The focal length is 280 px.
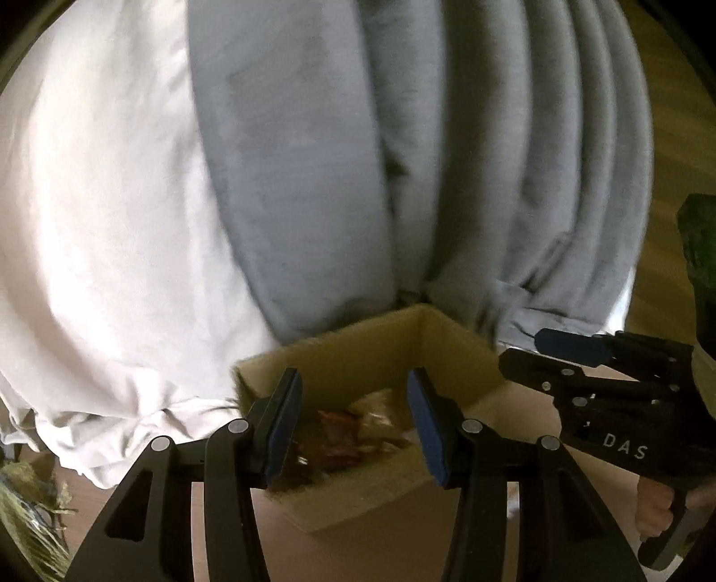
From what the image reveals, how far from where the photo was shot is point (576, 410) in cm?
7.3

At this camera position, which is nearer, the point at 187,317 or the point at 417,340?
the point at 187,317

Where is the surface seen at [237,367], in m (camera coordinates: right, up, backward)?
(-0.115, -0.062, -0.246)

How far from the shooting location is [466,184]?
0.802 feet

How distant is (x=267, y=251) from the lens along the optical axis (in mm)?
272

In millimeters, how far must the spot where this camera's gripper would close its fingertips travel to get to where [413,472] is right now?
153

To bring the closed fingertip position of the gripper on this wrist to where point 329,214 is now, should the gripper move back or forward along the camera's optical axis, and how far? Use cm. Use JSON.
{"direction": "forward", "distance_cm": 10.3}

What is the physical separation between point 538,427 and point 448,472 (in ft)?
1.195

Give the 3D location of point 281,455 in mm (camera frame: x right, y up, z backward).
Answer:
(-23, -47, -74)

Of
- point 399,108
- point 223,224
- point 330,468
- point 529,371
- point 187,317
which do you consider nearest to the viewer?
point 529,371

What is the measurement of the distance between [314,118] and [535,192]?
0.971 feet

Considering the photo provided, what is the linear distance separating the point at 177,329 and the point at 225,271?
73mm

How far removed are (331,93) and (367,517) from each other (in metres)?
0.403

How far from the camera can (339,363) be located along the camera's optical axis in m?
0.302

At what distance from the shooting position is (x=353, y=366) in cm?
31.4

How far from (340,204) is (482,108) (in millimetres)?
168

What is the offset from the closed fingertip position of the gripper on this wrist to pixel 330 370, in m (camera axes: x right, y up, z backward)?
(-0.027, -0.040, -0.171)

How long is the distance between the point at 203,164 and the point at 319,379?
25.6 cm

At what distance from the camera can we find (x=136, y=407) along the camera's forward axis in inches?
11.60

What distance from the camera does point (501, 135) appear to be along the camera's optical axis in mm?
191

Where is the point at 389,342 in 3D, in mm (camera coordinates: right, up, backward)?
(41, -46, -323)

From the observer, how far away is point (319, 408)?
1.070 ft

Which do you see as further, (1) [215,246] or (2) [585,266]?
(2) [585,266]

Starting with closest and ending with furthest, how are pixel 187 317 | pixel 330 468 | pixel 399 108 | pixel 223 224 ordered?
pixel 399 108 → pixel 187 317 → pixel 223 224 → pixel 330 468

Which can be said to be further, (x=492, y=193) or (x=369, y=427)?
(x=369, y=427)

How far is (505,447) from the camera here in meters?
0.062

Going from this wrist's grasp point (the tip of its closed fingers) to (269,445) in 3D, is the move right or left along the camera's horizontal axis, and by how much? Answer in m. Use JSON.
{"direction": "left", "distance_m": 0.024}
